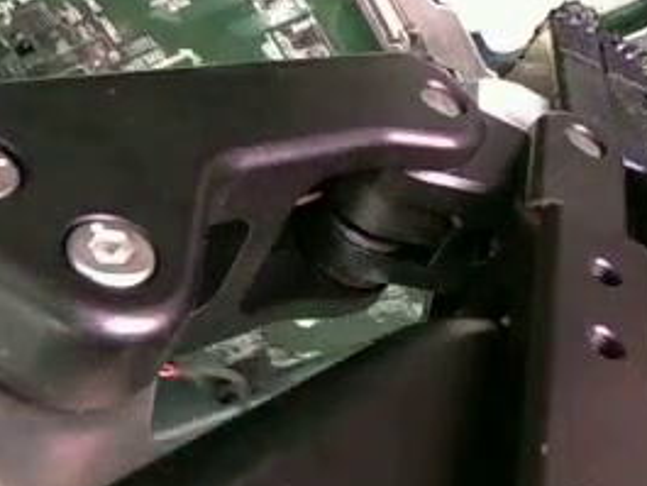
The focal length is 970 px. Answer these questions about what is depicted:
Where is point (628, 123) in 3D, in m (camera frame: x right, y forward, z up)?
(0.042, 0.129, 0.016)

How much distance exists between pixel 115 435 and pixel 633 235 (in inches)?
2.52

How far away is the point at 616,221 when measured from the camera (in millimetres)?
99

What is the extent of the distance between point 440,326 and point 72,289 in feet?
0.105

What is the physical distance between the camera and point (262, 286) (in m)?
0.105

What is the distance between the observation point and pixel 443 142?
105mm

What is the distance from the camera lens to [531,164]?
10.7cm

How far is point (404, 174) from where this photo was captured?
0.353ft

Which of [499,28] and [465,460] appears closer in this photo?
[465,460]

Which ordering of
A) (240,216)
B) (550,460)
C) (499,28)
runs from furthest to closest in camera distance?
1. (499,28)
2. (240,216)
3. (550,460)

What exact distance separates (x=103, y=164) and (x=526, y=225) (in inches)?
1.60

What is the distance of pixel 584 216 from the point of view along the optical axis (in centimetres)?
9.7

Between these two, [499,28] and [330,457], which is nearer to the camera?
[330,457]

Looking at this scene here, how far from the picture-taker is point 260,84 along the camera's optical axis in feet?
0.329

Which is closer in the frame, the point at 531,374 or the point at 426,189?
the point at 531,374

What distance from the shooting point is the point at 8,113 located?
0.084 m

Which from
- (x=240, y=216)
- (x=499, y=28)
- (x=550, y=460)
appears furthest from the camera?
(x=499, y=28)

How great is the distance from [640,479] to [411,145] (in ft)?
0.152

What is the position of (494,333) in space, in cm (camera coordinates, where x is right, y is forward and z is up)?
(1.5, 8.8, -0.8)

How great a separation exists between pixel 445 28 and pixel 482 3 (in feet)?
0.034

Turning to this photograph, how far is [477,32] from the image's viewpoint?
0.210 meters

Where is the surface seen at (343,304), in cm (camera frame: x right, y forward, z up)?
(0.2, 11.1, -0.7)

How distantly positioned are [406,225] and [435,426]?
0.128ft
